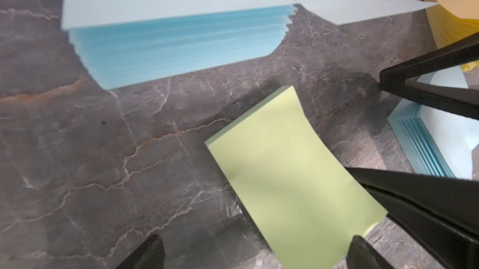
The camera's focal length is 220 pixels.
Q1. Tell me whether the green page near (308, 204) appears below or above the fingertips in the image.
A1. In the image, the green page near (308, 204) is above the fingertips.

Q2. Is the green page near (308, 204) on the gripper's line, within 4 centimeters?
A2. yep

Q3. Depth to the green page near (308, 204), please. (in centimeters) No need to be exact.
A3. The green page near (308, 204) sits about 10 centimeters away.

